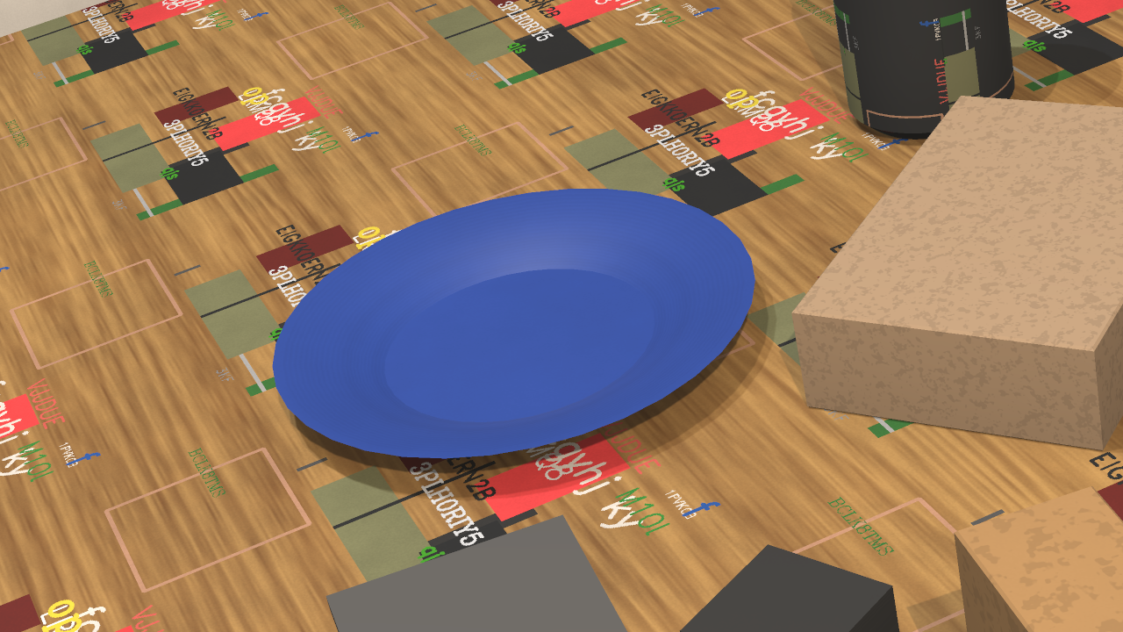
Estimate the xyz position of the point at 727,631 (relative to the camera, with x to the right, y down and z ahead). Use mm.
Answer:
(44, 84, 626)

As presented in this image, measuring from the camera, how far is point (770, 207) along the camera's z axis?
35.28 inches

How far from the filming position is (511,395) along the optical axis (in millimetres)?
813

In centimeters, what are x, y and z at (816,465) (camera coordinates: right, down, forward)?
(8.1, 4.8, 75.1)

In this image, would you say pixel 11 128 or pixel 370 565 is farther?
pixel 11 128

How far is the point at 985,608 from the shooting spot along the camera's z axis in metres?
0.578

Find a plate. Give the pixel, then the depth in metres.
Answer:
(513, 323), 0.853 metres

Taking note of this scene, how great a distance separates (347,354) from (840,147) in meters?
0.217

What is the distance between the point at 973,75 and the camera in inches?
35.43

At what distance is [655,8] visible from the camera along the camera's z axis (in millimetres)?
1070

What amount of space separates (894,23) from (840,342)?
18.1 cm

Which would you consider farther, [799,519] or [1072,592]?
[799,519]

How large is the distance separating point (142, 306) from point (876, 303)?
1.037 feet

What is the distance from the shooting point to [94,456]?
839mm

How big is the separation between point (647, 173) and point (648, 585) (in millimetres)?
263

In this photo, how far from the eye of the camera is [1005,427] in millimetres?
741

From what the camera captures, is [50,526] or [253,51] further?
[253,51]

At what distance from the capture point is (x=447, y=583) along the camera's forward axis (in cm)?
72.5
